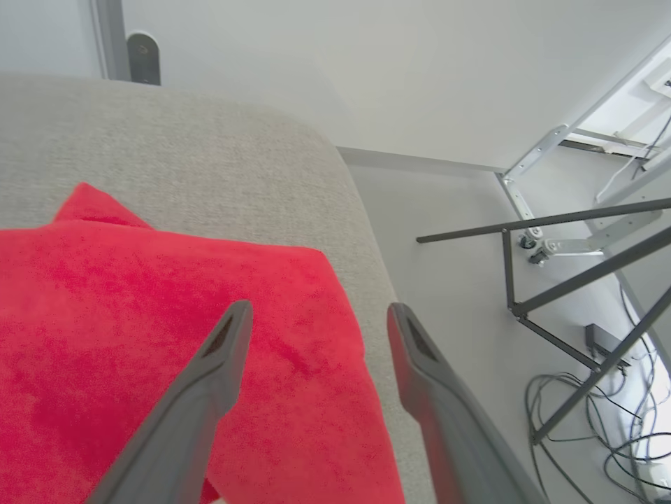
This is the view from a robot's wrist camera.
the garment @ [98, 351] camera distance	14 cm
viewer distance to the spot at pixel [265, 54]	58 cm
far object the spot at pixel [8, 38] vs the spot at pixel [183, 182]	The spot at pixel [8, 38]
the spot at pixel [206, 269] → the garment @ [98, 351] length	6 cm
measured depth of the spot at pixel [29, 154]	22 cm
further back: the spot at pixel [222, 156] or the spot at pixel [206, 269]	The spot at pixel [222, 156]
